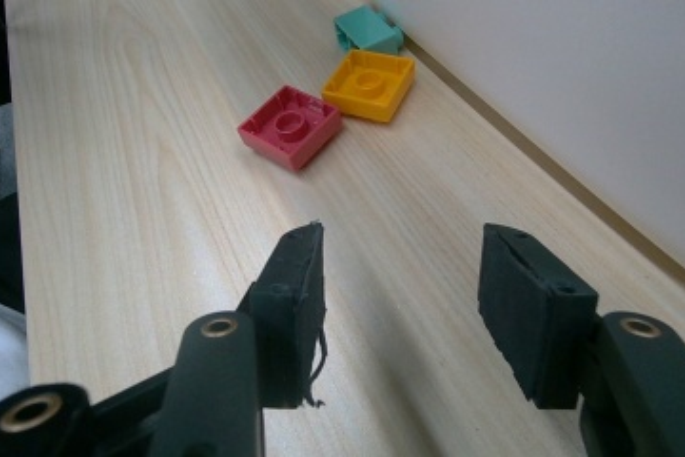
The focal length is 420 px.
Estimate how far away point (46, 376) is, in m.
0.140
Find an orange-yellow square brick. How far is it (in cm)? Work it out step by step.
Location: (366, 90)
Edge pixels: (333, 76), (406, 92)
Apparent size = √((406 − 333)² + (92 − 76)²) = 75 px
Actual size ≈ 3.4 cm
Distance = focal length × actual size / apparent size = 420 × 3.4 / 75 = 19.0 cm
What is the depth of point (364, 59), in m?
0.190
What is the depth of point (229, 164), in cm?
18.2
